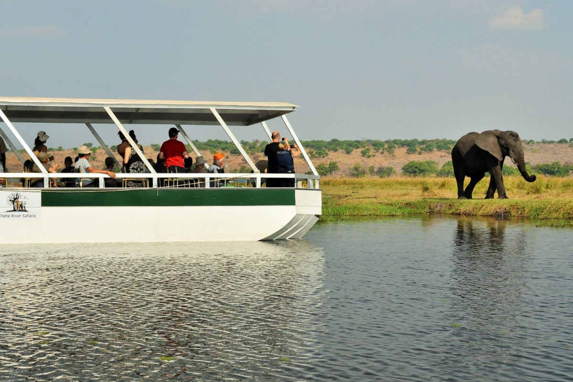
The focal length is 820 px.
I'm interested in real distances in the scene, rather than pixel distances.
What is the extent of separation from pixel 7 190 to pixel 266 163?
6.86m

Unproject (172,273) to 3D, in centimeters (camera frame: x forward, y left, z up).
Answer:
(1209, 168, -121)

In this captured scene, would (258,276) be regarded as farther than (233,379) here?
Yes

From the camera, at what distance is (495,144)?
107 ft

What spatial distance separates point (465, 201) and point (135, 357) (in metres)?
25.0

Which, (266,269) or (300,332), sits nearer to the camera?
(300,332)

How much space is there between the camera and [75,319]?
8664 mm

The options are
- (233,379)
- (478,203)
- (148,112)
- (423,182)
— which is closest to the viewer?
(233,379)

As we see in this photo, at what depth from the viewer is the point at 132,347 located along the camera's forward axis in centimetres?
745

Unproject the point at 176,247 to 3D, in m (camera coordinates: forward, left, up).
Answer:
(15.52, 2.06, -1.07)

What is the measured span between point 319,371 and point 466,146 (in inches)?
1095

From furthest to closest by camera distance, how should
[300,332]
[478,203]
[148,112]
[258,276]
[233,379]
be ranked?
[478,203], [148,112], [258,276], [300,332], [233,379]

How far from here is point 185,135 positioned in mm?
19594

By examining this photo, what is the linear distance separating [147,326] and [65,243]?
26.4ft

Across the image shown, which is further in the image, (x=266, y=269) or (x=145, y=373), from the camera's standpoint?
(x=266, y=269)

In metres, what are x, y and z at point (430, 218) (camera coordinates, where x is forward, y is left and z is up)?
(27.36, -4.78, -0.91)

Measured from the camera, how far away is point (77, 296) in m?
10.0

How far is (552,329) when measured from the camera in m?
8.32

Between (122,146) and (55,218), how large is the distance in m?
2.37

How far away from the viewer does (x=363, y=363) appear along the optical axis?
6.94 m

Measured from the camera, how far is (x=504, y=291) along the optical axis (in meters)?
10.6

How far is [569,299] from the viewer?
10.1 metres

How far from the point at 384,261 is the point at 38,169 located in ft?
25.5
